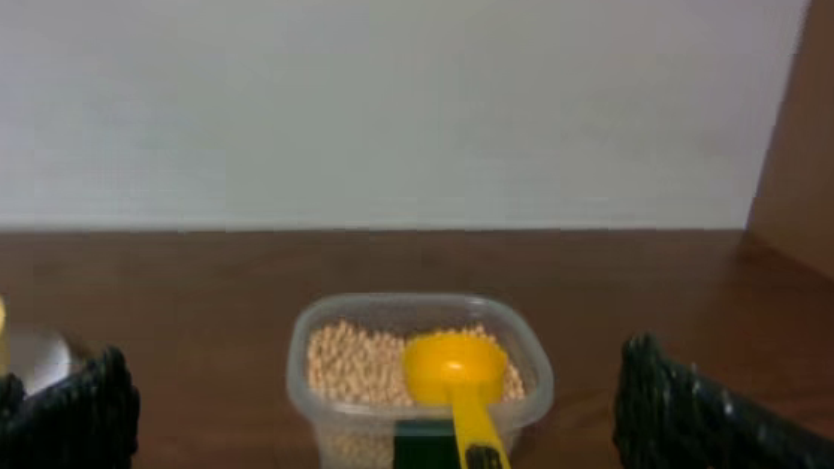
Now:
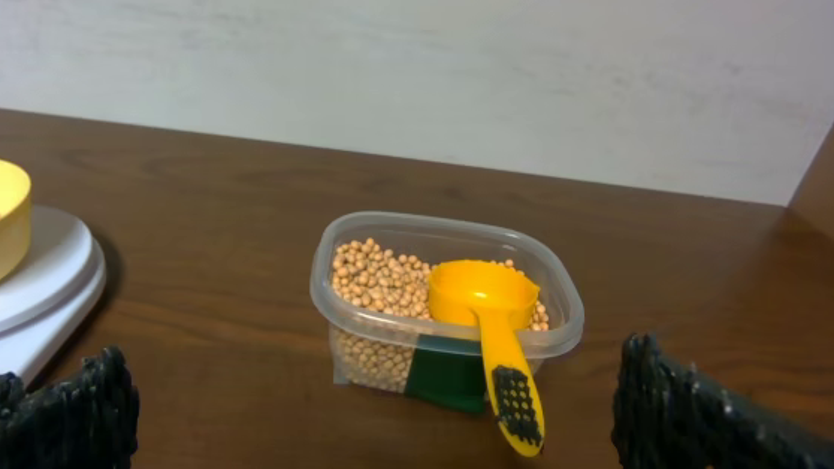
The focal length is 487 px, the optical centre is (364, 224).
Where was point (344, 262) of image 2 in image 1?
[318, 351]
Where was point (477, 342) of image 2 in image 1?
[451, 423]
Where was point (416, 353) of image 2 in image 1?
[395, 440]
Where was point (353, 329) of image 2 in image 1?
[332, 423]
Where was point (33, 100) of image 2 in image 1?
[7, 218]
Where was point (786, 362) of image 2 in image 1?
[762, 389]
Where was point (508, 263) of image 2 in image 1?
[479, 330]
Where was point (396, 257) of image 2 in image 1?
[371, 337]
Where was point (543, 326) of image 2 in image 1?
[518, 391]
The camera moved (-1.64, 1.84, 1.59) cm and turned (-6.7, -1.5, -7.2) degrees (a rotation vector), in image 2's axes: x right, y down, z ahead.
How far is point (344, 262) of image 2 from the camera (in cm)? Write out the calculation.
Same point in image 1: (318, 351)
Lens distortion: small
With the camera's turn undone = (318, 351) rotated by (6.7, 1.5, 7.2) degrees = (320, 286)
Parallax in x = 320 - 344 = -24 px
Pixels from centre = 320 - 364 = -44 px
Depth = (focal length * move right - pixels from centre * move ahead) / parallax = (487 * (-1.64) - (-44) * 1.59) / (-24) = (-798.68 - (-69.96)) / (-24) = -728.72 / (-24) = 30.4 cm
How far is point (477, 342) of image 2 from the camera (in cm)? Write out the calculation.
Same point in image 1: (451, 423)
Lens distortion: small
With the camera's turn undone = (451, 423) rotated by (6.7, 1.5, 7.2) degrees = (439, 370)
Parallax in x = 439 - 477 = -38 px
Pixels from centre = 439 - 364 = 75 px
Depth = (focal length * move right - pixels from centre * move ahead) / parallax = (487 * (-1.64) - 75 * 1.59) / (-38) = (-798.68 - 119.25) / (-38) = -917.93 / (-38) = 24.2 cm
